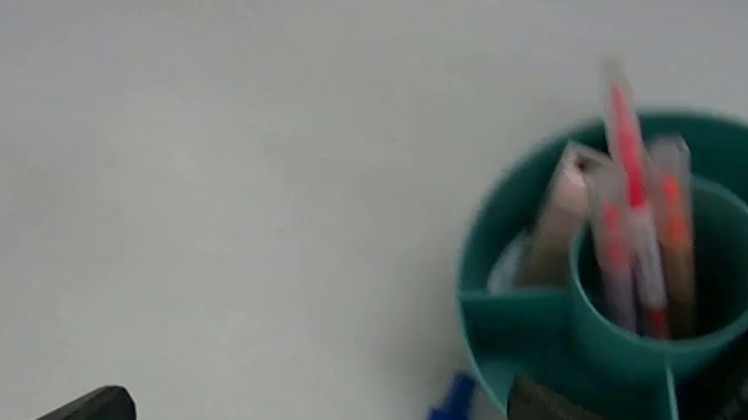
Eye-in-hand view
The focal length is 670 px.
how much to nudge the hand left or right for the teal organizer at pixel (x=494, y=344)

right 2.9 inches

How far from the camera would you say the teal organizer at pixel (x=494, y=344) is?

11.7 inches

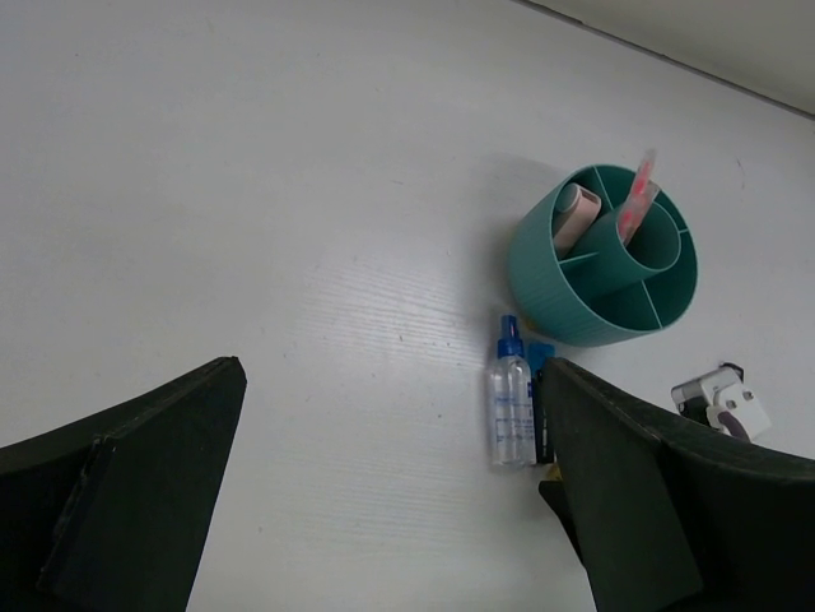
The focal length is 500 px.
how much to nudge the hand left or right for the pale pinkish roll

right 5.4 inches

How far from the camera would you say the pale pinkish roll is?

15.8 inches

